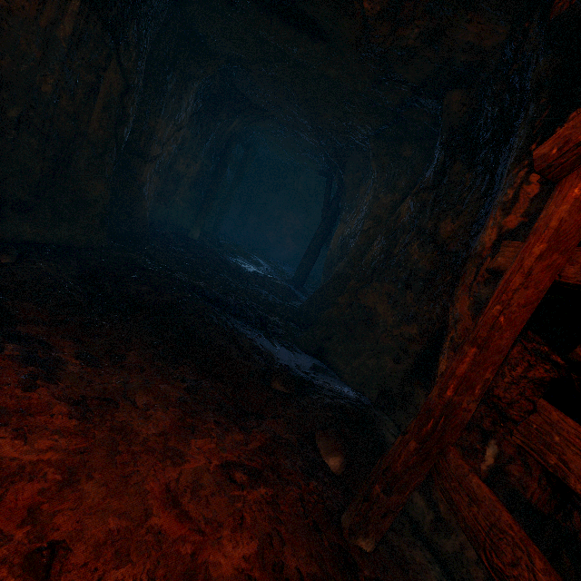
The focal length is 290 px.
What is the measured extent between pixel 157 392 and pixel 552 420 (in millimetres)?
2698

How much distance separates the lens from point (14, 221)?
3885 mm

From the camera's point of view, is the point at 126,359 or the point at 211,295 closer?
the point at 126,359

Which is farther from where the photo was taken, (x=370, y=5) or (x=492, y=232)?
(x=370, y=5)

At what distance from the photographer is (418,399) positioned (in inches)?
133

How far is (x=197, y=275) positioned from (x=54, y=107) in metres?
3.48

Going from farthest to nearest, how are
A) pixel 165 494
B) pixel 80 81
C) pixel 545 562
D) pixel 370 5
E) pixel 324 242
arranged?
pixel 324 242, pixel 80 81, pixel 370 5, pixel 165 494, pixel 545 562

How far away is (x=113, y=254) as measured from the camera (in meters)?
4.97

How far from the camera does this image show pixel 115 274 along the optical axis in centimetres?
431

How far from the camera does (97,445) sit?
1880 mm

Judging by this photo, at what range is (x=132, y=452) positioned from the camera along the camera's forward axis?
1.89 m

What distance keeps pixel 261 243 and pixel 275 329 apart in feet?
33.2

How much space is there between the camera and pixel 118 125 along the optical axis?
4766mm

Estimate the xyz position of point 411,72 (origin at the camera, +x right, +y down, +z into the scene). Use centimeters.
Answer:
(170, -307, 409)

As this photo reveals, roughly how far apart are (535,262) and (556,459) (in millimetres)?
961

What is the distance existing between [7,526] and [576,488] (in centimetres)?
248

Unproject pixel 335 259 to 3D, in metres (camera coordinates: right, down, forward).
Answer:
(1.36, -0.95, 8.82)

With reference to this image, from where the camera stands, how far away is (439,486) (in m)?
1.72

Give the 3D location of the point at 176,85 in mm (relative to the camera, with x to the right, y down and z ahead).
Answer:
(-2398, -4308, 6113)

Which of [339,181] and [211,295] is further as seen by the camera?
[339,181]

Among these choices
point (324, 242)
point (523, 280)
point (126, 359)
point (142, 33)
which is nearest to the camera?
point (523, 280)

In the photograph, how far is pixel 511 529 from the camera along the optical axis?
1294 millimetres

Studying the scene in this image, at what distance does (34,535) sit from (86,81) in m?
5.06
